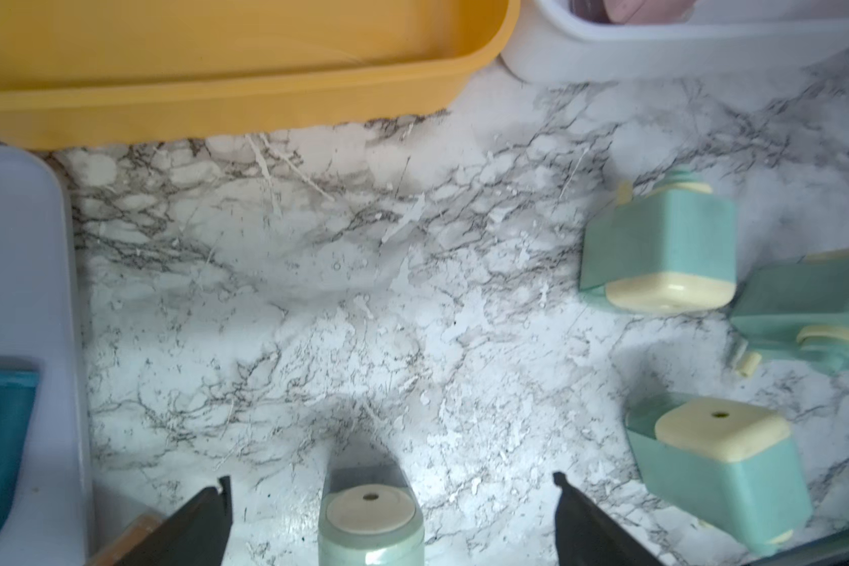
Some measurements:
Query: Hit the mint green sharpener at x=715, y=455 from its right side, as seen in the image: would it move toward the picture's middle?
Result: yes
Query: Suppose the mint green sharpener stays put and the gripper edges left from the camera's view. Does the gap between them shrink?
Result: no
